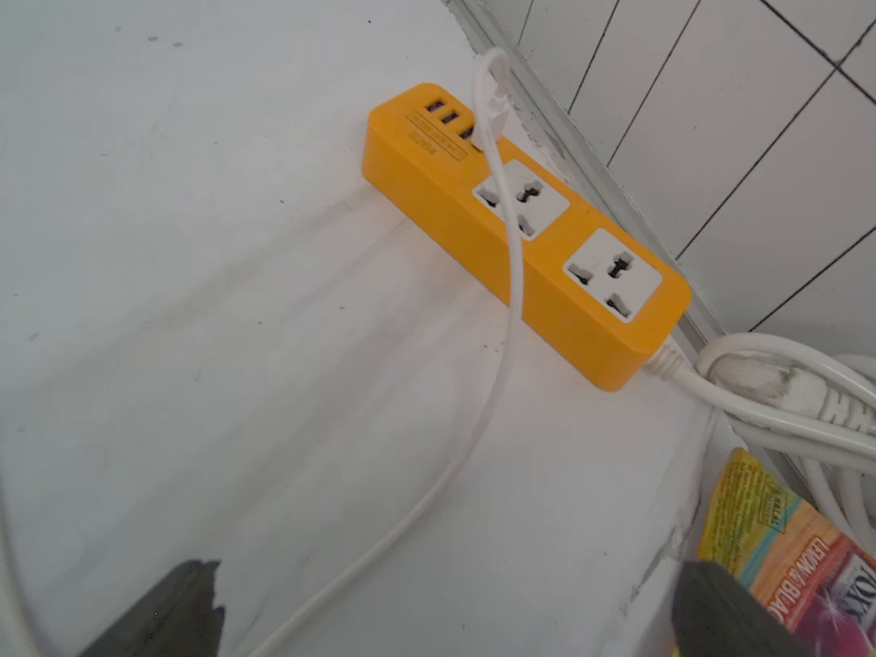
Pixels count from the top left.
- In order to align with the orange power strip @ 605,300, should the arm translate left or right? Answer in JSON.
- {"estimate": "right"}
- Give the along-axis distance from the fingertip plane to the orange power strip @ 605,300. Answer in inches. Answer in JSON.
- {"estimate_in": 5.0}
